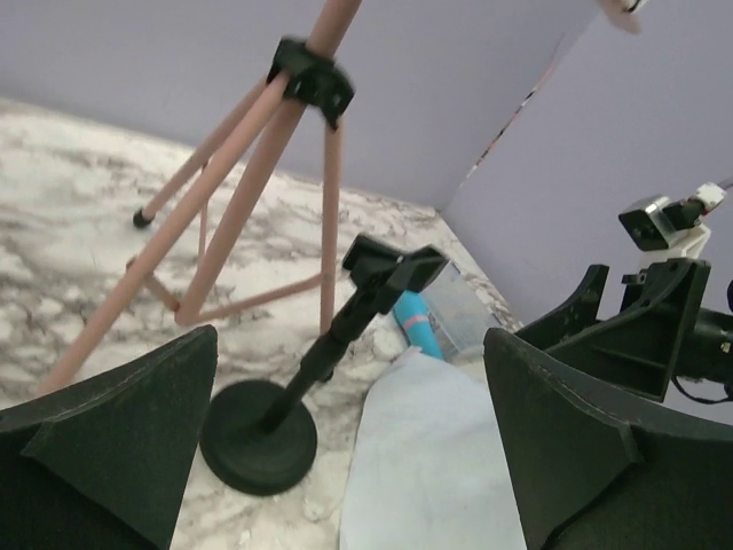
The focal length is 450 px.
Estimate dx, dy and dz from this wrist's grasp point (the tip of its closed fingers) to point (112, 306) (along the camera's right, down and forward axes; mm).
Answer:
(-158, -2, 136)

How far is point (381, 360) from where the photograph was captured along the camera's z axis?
58.1cm

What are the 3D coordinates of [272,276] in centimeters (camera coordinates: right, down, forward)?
(-12.7, -0.5, 58.1)

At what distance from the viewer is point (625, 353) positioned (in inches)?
12.15

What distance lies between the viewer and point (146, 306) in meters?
0.445

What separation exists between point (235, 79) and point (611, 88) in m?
0.676

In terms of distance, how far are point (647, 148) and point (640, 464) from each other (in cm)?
88.3

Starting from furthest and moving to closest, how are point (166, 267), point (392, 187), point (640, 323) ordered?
point (392, 187)
point (166, 267)
point (640, 323)

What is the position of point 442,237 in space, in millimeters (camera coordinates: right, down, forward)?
(159, -94, 988)

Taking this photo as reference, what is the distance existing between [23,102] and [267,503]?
573 millimetres

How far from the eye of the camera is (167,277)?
1.596 ft

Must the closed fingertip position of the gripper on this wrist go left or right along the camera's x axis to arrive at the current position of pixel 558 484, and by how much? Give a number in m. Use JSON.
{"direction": "right", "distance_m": 0.046}

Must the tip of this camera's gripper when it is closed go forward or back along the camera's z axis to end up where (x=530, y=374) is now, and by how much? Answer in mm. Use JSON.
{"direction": "back", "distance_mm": 42}

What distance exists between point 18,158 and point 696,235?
668 mm

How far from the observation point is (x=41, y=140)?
1.744 feet

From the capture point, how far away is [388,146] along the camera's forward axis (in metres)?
0.893

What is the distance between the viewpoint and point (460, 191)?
1.086m

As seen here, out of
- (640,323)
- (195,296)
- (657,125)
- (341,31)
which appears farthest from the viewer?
(657,125)

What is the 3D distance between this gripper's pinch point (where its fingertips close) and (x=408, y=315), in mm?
494

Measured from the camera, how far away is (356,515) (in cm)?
40.6

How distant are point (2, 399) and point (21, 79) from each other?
0.433m

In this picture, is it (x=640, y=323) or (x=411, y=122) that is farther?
(x=411, y=122)

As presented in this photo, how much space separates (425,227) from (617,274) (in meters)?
0.383

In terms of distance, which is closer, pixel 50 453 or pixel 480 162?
pixel 50 453

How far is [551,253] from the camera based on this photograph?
2.946 ft

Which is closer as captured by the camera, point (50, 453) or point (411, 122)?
point (50, 453)

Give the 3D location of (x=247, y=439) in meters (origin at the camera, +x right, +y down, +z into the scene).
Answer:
(-0.105, 0.136, 0.383)
